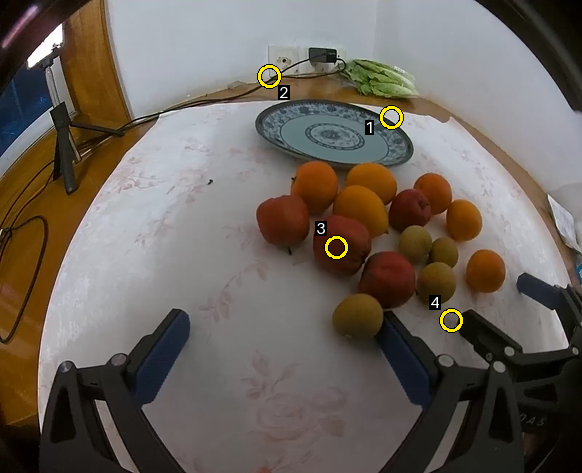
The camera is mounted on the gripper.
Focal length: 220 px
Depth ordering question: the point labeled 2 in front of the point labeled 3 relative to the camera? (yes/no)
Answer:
no
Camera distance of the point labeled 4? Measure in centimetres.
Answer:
10.9 cm
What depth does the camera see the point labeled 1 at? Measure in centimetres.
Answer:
29.1 cm
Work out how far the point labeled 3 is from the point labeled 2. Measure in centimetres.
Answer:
52.5 cm
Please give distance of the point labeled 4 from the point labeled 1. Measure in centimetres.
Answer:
32.7 cm
